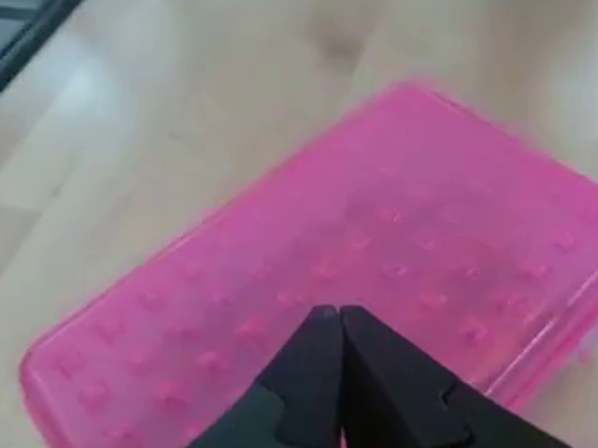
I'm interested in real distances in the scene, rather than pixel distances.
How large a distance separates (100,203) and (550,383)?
0.241 meters

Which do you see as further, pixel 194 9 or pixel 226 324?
pixel 194 9

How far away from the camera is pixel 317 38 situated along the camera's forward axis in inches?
15.69

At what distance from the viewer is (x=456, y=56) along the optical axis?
37.4cm

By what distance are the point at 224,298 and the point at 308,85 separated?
0.205 metres

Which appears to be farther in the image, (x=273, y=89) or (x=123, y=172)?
(x=273, y=89)

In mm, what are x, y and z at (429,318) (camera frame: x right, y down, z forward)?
(43, 31, 192)

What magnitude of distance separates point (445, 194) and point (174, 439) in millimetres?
130

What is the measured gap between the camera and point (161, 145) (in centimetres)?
34.8

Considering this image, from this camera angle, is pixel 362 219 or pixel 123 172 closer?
pixel 362 219

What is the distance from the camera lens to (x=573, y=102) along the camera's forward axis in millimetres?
339

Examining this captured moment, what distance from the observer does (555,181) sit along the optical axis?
223 mm

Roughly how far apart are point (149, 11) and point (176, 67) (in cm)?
7.8

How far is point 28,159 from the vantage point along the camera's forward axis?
350 millimetres

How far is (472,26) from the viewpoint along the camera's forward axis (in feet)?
1.287

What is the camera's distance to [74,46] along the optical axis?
42.1cm

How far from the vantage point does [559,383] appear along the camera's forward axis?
9.33 inches

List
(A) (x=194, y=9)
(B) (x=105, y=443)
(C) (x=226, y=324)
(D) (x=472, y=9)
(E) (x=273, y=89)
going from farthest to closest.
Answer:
(A) (x=194, y=9) > (D) (x=472, y=9) > (E) (x=273, y=89) > (C) (x=226, y=324) > (B) (x=105, y=443)

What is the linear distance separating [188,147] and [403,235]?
0.571 feet

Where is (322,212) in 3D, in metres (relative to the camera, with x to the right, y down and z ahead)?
(0.009, -0.004, 0.222)

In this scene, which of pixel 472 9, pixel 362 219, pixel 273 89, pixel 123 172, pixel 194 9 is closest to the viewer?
pixel 362 219

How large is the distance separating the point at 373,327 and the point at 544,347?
126mm

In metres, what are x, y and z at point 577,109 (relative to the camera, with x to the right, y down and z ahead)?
(0.158, -0.065, 0.336)
